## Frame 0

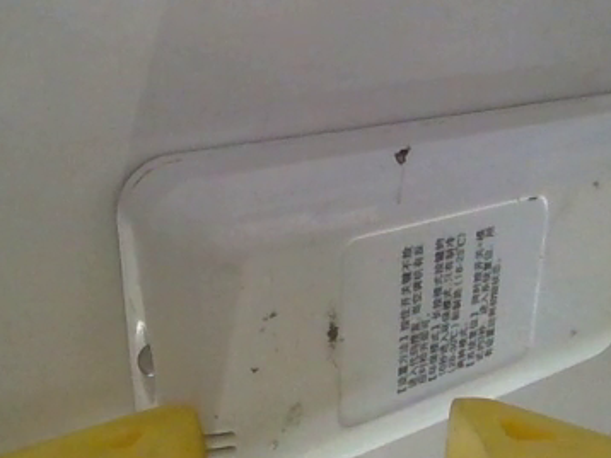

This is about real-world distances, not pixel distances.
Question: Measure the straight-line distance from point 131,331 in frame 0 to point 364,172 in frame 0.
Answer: ~0.039 meters

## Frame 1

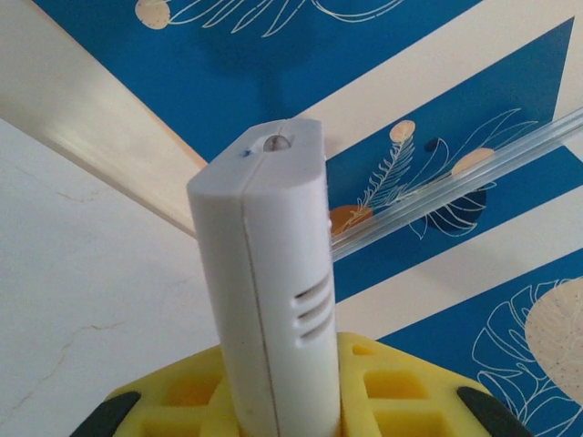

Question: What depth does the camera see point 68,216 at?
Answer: ~0.431 meters

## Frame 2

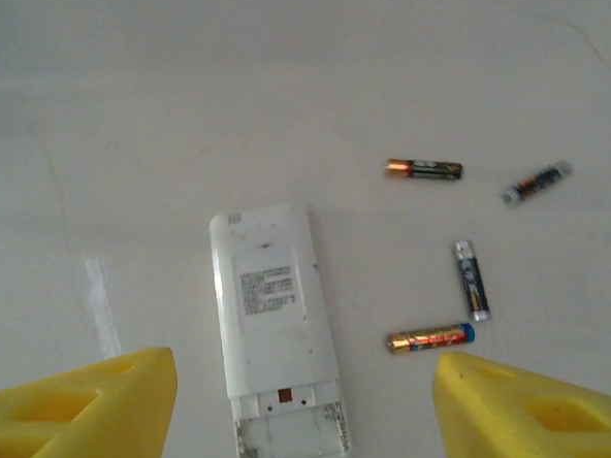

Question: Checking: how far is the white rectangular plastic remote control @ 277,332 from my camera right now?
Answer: ~0.191 meters

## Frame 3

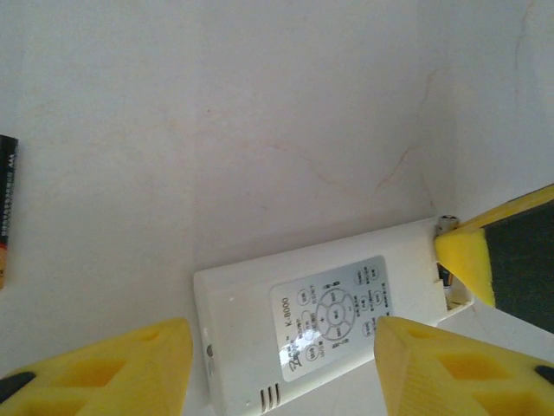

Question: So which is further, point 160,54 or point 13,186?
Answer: point 160,54

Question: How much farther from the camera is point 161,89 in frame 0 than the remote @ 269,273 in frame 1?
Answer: 0.041 meters

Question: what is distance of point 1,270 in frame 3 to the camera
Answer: ~0.094 meters

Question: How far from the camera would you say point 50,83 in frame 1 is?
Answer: ~0.419 meters

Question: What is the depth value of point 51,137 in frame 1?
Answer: ~0.469 meters

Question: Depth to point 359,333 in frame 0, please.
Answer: ~0.098 meters

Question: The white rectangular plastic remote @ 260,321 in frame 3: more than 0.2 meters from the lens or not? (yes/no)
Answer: no

